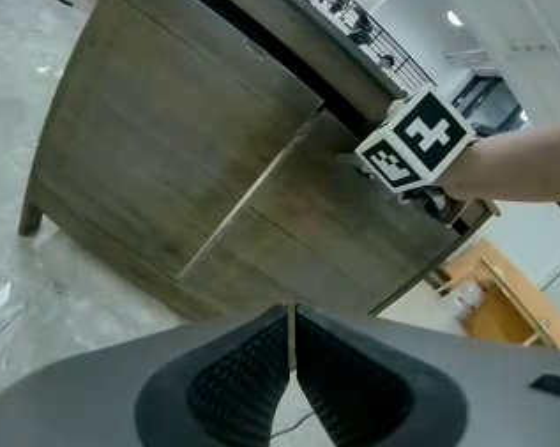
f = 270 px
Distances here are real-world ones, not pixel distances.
The spot at <364, 251> and the spot at <495, 193> sit about 31.0 centimetres from each other.
As the crow flies, the spot at <278, 219> to the spot at <318, 55> is 27.6 centimetres.
In the depth comparison of the spot at <364, 251> and the spot at <497, 53>, the closer one is the spot at <364, 251>.
The depth of the spot at <495, 193> is 20.2 centimetres.
Along the depth axis, the spot at <318, 55> lies beyond the spot at <449, 170> by 10.4 centimetres.
The Euclidean distance from the spot at <497, 53> to the spot at <75, 250> measures 408.9 centimetres.
